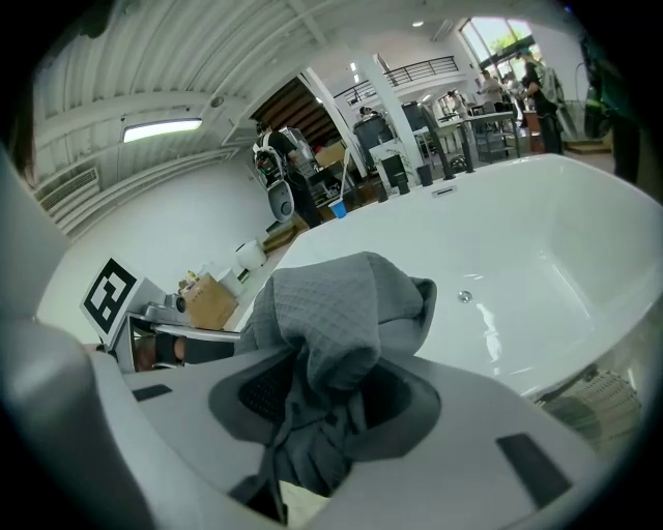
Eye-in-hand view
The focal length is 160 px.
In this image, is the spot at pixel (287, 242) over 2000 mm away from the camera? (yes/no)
yes

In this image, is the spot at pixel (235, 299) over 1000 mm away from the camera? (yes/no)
yes

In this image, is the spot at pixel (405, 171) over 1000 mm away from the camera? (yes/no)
yes

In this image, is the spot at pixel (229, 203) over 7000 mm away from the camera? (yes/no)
no

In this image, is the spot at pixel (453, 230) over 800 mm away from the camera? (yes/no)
no

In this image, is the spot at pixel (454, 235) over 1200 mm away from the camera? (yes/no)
no

